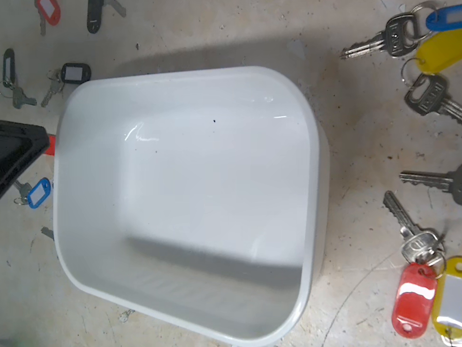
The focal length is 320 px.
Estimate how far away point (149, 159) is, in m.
0.315
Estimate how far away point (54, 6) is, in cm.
37.8
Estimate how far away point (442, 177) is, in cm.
20.6
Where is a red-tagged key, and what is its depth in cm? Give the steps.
Position in the image: (410, 318)
Opposite edges: (406, 337), (422, 264)
Size in the image = sqrt((422 - 406)^2 + (337 - 264)^2) = 75 px
Real size: about 4.8 cm
Depth = focal length * real size / size in the image = 320 * 4.8 / 75 = 20.5 cm
